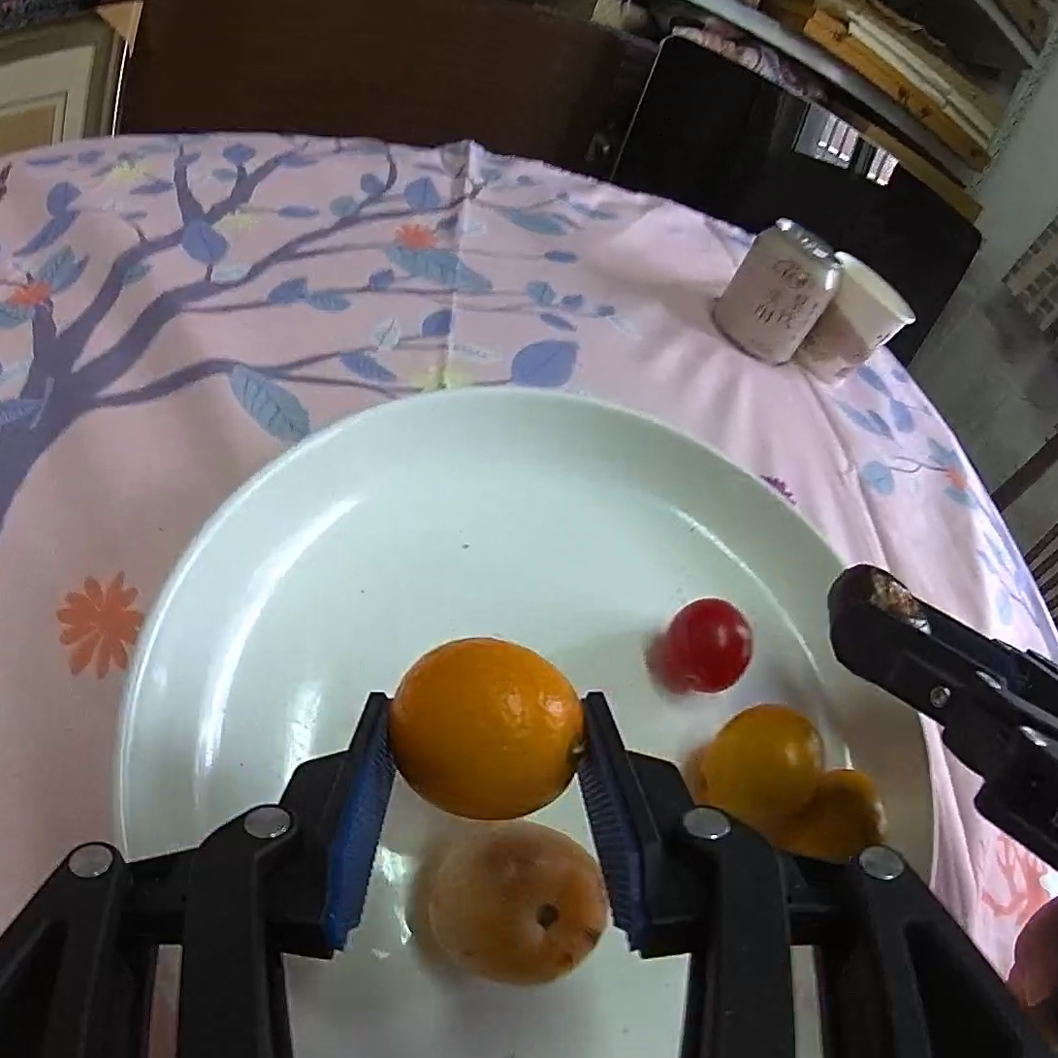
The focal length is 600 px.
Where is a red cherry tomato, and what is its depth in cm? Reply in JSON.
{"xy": [707, 646], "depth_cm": 17.5}
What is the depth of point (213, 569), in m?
0.140
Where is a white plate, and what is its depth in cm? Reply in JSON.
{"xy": [455, 469], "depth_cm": 19.6}
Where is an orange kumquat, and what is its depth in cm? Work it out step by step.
Location: (489, 726)
Edges: (390, 730), (583, 730)
Span in pixels = 583 − 390 = 193 px
Physical span ≈ 3.5 cm
Distance from the camera = focal length × physical span ÷ span in pixels = 600 × 3.5 ÷ 193 = 10.9 cm
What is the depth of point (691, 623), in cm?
17.8
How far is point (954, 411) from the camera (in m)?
1.167
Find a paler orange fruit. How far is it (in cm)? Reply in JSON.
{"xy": [513, 901], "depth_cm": 11.1}
